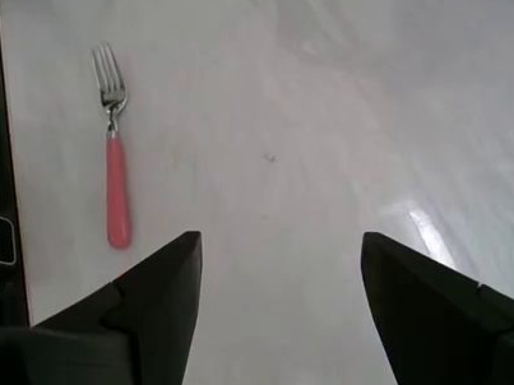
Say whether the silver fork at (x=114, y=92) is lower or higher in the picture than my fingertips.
higher
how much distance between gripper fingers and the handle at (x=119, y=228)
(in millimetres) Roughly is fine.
roughly 258 millimeters
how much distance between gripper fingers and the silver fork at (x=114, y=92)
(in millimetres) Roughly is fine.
roughly 339 millimeters
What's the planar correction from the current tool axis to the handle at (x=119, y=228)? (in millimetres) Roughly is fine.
114 millimeters to the left, then 102 millimeters down
